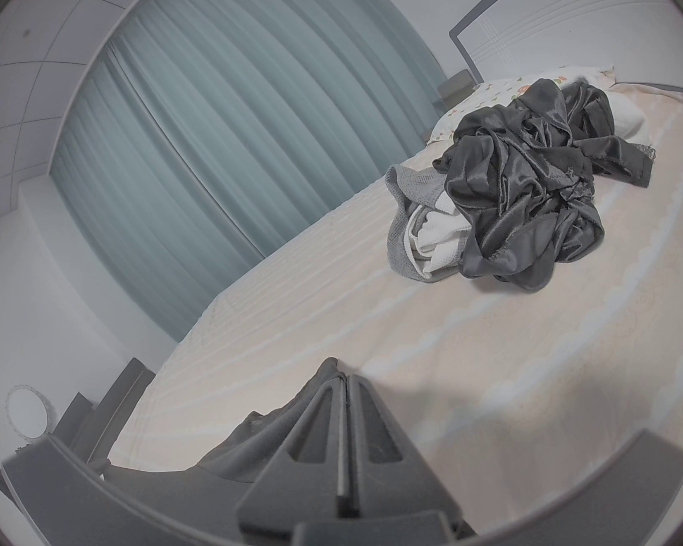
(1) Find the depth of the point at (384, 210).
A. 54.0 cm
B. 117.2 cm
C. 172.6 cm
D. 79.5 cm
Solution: A.
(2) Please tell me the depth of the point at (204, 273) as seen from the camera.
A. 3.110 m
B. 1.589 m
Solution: B.
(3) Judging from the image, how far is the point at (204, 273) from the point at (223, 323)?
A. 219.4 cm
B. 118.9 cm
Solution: B.
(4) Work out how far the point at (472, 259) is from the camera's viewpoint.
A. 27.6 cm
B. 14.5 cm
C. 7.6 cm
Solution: B.
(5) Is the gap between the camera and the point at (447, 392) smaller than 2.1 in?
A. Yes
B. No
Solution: B.
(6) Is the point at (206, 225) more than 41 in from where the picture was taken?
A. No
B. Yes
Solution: B.
